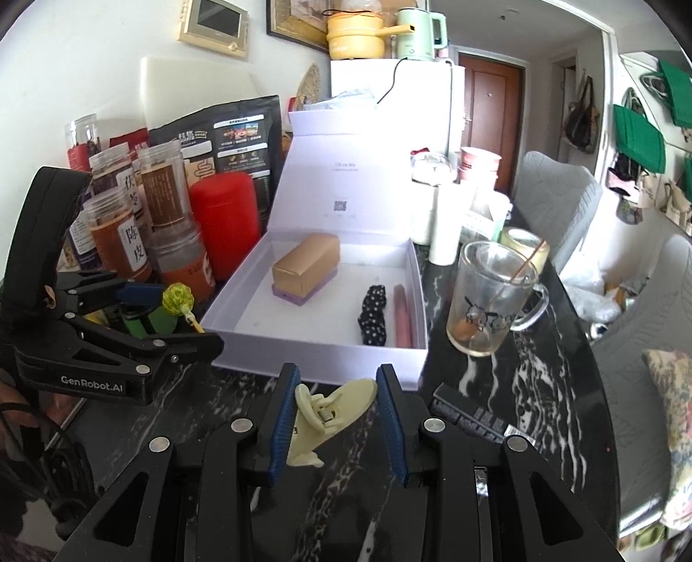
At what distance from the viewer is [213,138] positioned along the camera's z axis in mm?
394

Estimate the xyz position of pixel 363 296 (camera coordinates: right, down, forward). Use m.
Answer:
(0.023, 0.021, 0.376)

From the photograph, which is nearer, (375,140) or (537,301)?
(537,301)

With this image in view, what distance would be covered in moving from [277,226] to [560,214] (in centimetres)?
64.2

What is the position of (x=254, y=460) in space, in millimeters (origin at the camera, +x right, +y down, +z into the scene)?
(-24, 48, 61)

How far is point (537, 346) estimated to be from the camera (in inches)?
11.67

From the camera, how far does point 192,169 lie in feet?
1.311

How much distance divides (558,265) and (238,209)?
2.125 feet

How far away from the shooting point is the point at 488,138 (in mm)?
3070

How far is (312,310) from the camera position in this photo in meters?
0.354

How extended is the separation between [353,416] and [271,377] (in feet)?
0.595

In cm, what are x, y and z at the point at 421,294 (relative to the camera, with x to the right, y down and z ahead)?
(8.1, 1.3, 29.4)

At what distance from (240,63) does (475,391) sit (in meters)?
0.846

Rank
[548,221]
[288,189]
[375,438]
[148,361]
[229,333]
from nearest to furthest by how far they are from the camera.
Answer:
[148,361]
[375,438]
[229,333]
[288,189]
[548,221]

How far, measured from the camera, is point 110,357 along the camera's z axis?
0.306 ft

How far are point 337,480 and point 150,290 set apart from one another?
216mm

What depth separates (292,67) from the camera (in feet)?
2.500

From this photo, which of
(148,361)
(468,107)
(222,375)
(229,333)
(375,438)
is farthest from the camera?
(468,107)

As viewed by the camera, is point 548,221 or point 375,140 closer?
point 375,140

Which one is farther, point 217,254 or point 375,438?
point 217,254

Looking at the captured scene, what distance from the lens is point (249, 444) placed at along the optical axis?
0.219 feet

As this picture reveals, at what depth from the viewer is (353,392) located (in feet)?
0.384

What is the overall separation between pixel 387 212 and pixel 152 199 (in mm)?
328
